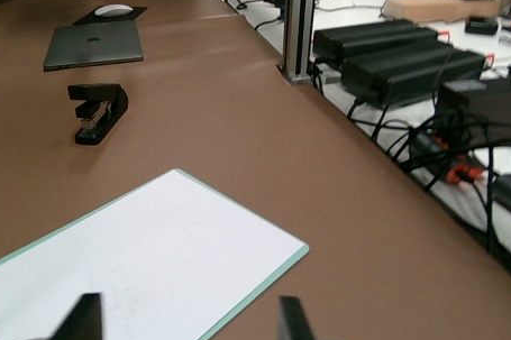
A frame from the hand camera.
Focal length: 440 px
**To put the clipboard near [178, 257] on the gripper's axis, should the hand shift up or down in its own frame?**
Down.

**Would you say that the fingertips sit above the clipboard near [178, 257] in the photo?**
Nope.

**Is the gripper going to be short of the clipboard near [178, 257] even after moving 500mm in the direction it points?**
Nope.

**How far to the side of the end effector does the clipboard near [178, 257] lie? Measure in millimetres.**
32mm left.

